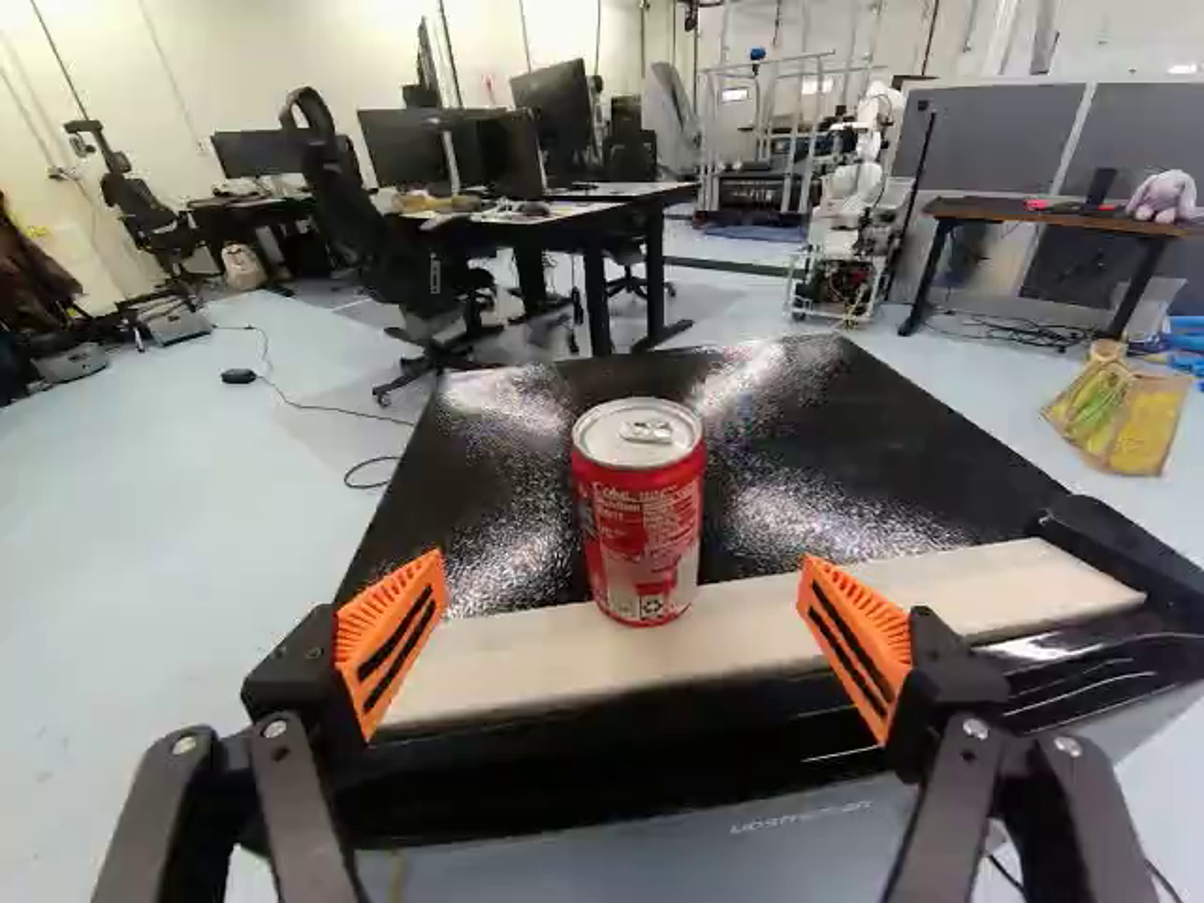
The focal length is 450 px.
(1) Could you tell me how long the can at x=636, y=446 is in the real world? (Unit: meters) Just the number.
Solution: 0.111
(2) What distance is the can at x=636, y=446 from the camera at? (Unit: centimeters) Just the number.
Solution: 18.0
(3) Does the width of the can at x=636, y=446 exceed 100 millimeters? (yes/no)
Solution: No.
